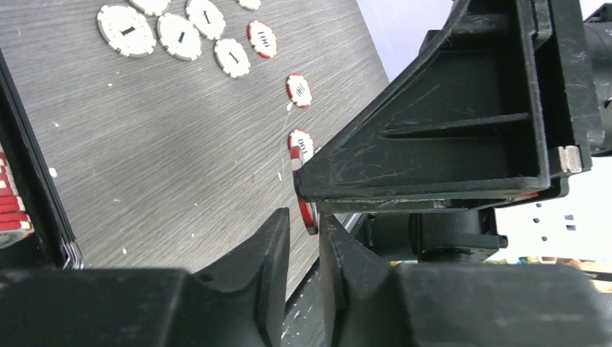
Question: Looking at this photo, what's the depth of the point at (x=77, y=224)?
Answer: 19.6 cm

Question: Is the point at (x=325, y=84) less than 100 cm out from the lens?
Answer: yep

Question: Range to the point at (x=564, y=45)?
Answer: 11.3 cm

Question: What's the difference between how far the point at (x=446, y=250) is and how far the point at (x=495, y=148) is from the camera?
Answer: 22.0 cm

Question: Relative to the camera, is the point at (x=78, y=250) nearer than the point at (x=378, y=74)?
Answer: yep

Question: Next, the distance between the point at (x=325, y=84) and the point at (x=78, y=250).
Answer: 33.9 cm

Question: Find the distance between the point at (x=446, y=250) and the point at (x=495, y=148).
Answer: 24.9 cm

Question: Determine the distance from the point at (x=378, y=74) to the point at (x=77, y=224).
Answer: 49.2 cm

